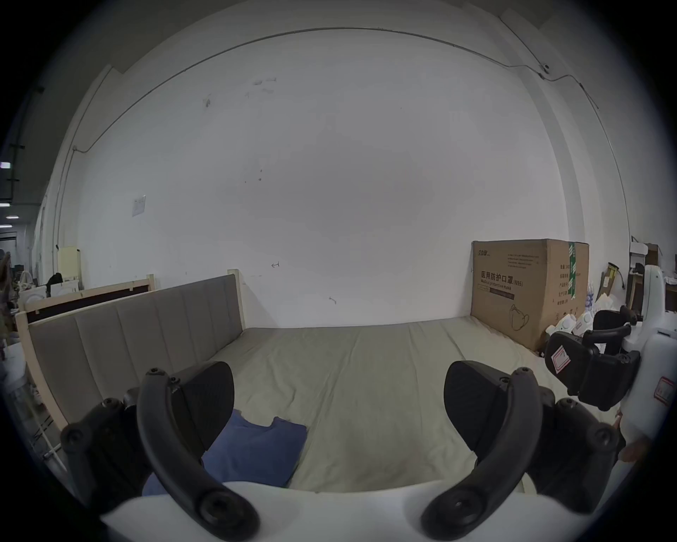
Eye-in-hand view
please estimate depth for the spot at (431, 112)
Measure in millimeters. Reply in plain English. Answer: The spot at (431, 112) appears at a camera distance of 1021 millimeters.
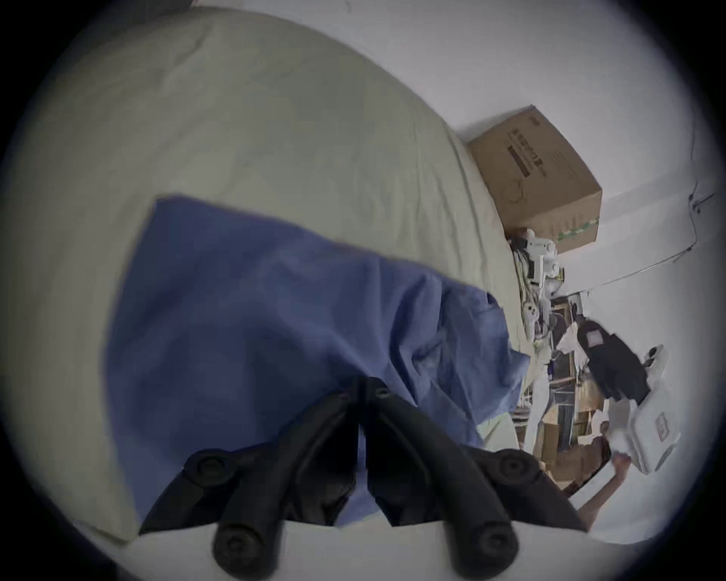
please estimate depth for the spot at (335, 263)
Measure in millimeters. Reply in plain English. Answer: The spot at (335, 263) appears at a camera distance of 148 millimeters.
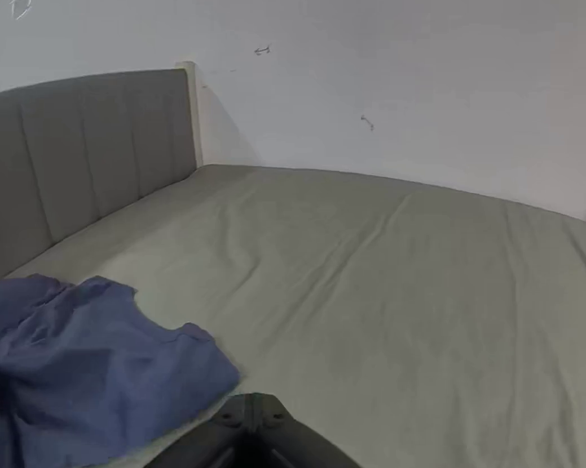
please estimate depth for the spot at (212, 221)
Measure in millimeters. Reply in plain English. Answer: The spot at (212, 221) appears at a camera distance of 655 millimeters.
